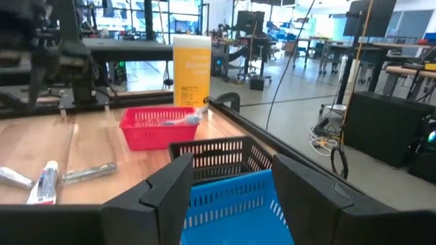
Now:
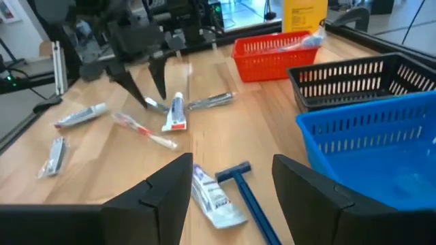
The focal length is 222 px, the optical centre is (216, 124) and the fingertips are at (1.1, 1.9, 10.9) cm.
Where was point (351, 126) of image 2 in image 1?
[213, 200]
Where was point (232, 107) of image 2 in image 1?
[115, 178]
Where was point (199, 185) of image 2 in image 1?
out of view
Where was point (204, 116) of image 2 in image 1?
[80, 190]
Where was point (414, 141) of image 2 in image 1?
[259, 207]
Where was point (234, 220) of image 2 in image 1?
out of view
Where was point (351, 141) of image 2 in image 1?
[215, 211]
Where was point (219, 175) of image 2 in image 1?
out of view
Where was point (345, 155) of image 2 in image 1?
[209, 225]
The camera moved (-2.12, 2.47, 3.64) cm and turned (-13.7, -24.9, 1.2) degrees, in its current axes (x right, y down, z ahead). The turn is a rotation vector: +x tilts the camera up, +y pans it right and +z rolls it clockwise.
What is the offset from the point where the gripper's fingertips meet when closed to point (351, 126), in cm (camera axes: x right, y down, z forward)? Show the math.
Same point in image 1: (213, 200)
Lens distortion: small
Corrected for the turn = (213, 200) rotated by (13.7, 24.9, -1.2) degrees = (314, 147)
Shift in x = 314 − 351 = -37 px
Pixels from centre = 314 − 216 = 98 px
Depth = (focal length × move right − pixels from centre × move ahead) / shift = (222 × (-2.12) − 98 × 3.64) / (-37) = (-470.64 − 356.72) / (-37) = -827.36 / (-37) = 22.4 cm
Right of the camera = (x − centre x) × depth / focal length = (351 − 216) × 22.4 / 222 = 13.6 cm
Down from the camera = (y − centre y) × depth / focal length = (126 − 124) × 22.4 / 222 = 0.2 cm
From the fingertips = (right, down, depth) − fingertips = (13.6, 0.2, 22.4) − (1.1, 1.9, 10.9) = (12.5, -1.7, 11.5) cm
Would the fingertips close on that exact spot? no
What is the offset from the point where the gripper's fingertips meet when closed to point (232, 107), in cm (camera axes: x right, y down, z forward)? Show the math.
Same point in image 1: (115, 178)
Lens distortion: small
Corrected for the turn = (115, 178) rotated by (13.7, 24.9, -1.2) degrees = (220, 122)
Shift in y = 122 − 107 = 15 px
Pixels from centre = 122 − 124 = -2 px
Depth = (focal length × move down − pixels from centre × move ahead) / shift = (222 × 2.47 − (-2) × 3.64) / 15 = (548.34 − (-7.28)) / 15 = 555.62 / 15 = 37.0 cm
Right of the camera = (x − centre x) × depth / focal length = (232 − 216) × 37.0 / 222 = 2.7 cm
Down from the camera = (y − centre y) × depth / focal length = (107 − 124) × 37.0 / 222 = -2.8 cm
From the fingertips = (right, down, depth) − fingertips = (2.7, -2.8, 37.0) − (1.1, 1.9, 10.9) = (1.6, -4.7, 26.1) cm
Would the fingertips close on that exact spot? no
